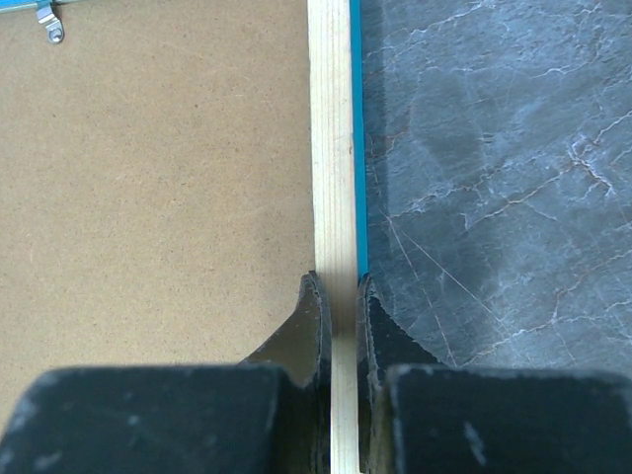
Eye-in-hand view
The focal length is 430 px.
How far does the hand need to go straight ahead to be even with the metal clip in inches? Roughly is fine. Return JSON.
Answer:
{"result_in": 4}
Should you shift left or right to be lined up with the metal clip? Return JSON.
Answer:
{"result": "left"}
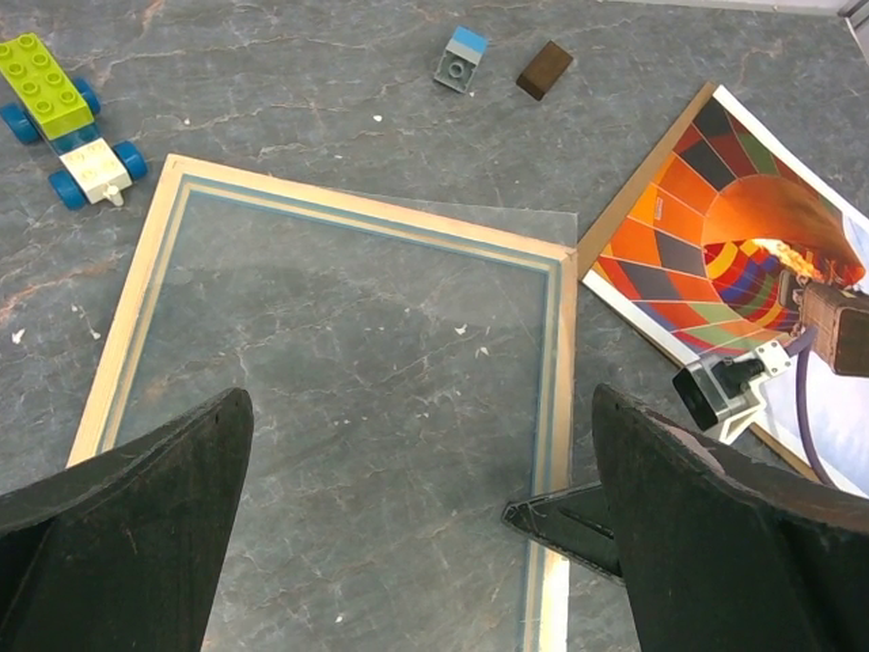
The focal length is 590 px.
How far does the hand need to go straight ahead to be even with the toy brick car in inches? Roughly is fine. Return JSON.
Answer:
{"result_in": 11}
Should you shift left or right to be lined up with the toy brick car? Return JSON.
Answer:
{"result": "left"}
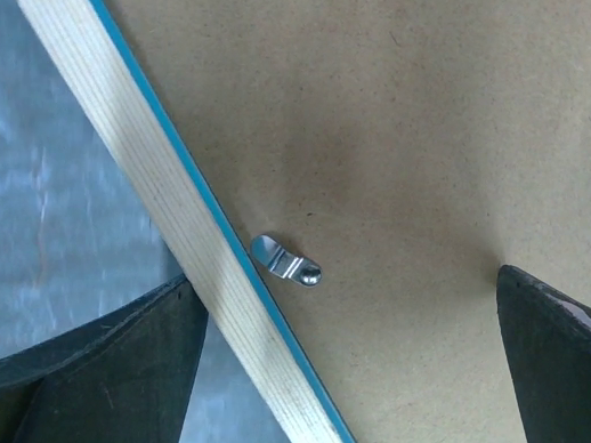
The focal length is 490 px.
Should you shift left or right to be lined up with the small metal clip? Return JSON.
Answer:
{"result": "left"}
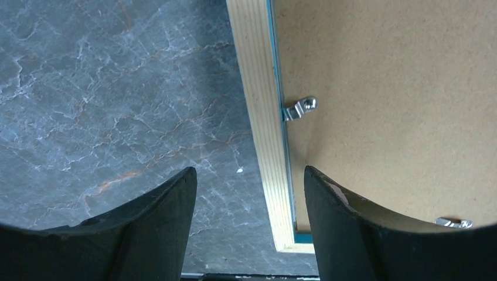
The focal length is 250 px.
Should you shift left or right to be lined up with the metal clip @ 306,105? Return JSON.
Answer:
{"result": "right"}
